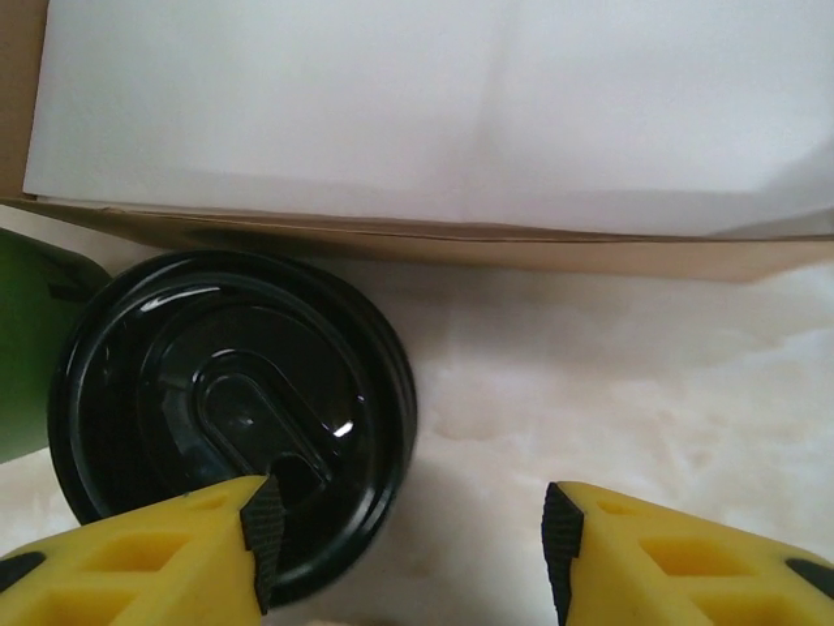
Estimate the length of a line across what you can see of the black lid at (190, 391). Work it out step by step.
True size ~ 9.3 cm
Endpoints: (71, 339), (399, 482)
Size in the image = sqrt((399 - 71)**2 + (482 - 339)**2) = 358 px
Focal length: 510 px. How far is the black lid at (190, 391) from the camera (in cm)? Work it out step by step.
Depth = focal length * true size / size in the image = 510 * 9.3 / 358 = 13.2 cm
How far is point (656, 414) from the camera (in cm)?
14.9
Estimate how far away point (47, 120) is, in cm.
13.8
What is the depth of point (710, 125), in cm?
10.5
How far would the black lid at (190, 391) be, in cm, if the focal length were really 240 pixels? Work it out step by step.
Depth = focal length * true size / size in the image = 240 * 9.3 / 358 = 6.2 cm
